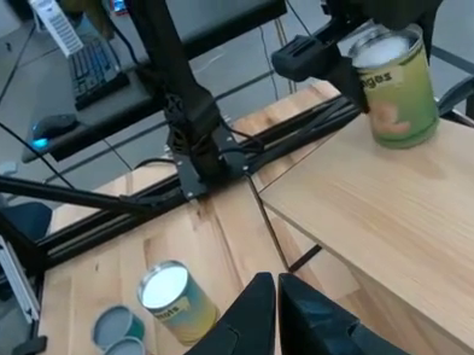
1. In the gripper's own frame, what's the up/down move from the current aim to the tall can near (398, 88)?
Offset is 4.2 cm up.
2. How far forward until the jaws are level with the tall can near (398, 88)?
28.3 cm ahead.
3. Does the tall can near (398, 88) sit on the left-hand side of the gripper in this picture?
no
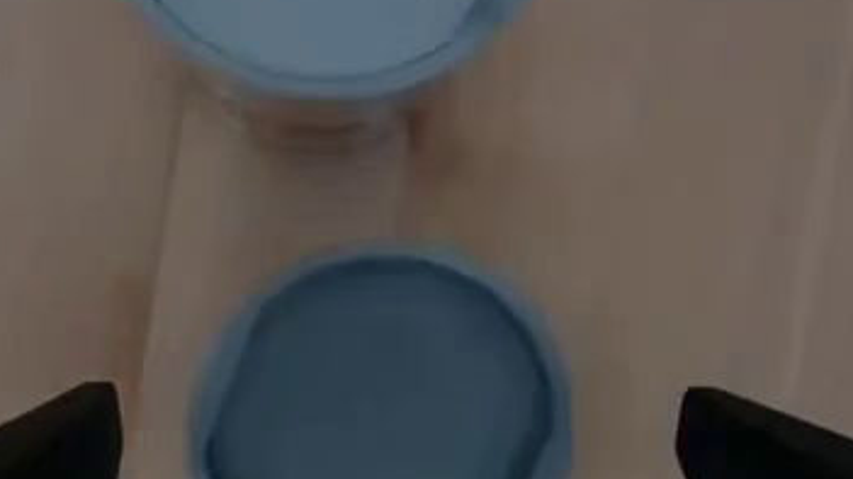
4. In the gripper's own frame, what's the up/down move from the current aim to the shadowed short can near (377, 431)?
Offset is 1.8 cm down.
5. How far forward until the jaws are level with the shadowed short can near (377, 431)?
3.1 cm ahead.
